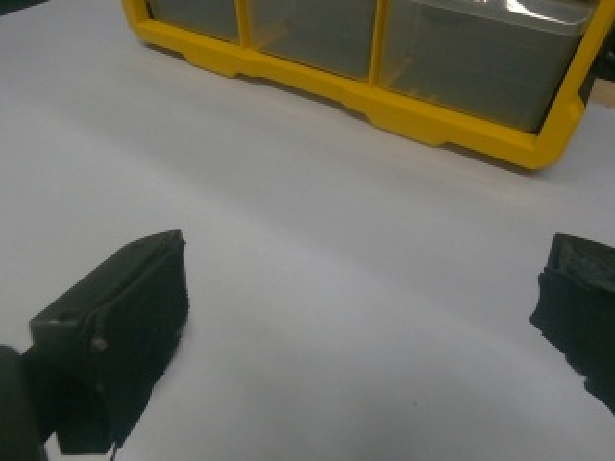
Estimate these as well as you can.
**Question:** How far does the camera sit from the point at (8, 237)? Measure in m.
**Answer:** 0.245 m

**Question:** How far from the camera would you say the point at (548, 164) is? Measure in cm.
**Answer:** 25.8 cm

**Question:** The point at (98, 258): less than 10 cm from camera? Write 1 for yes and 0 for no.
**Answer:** 0

